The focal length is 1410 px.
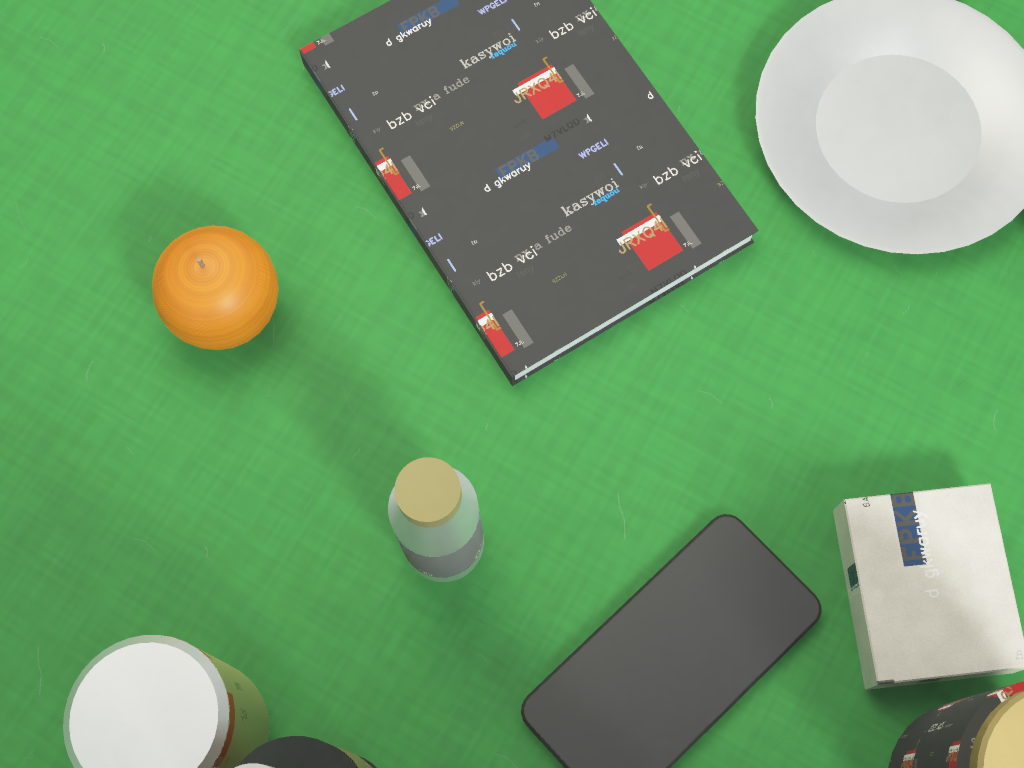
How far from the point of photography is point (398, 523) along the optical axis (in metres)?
0.663

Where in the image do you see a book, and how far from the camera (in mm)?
(528, 165), 804 mm

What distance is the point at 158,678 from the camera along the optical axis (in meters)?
0.629

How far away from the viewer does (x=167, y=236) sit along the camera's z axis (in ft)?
2.666

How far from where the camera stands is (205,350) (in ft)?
2.597

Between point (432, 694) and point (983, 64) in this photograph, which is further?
point (983, 64)

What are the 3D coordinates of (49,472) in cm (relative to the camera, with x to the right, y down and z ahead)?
(-25.3, 4.8, 77.2)

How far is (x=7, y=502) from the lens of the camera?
2.516 ft

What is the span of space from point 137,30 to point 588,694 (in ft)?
1.562

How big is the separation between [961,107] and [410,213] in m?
0.329

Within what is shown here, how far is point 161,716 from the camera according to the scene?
0.624m

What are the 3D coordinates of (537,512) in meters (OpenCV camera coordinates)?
(0.014, 0.069, 0.762)

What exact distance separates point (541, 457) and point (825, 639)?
7.01 inches

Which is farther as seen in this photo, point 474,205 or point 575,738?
point 474,205

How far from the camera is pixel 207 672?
63.0 centimetres

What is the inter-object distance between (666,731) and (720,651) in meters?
0.050

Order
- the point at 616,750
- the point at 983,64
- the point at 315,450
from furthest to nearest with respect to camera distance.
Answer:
1. the point at 983,64
2. the point at 315,450
3. the point at 616,750

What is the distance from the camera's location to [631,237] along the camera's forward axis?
0.790 metres

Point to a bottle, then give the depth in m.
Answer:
[436,520], 0.634 m
